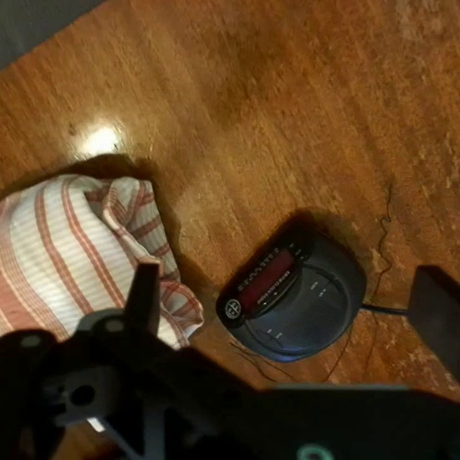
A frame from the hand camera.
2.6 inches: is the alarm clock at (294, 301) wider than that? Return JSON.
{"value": true}
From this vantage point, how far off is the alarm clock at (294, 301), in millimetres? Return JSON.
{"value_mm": 429}
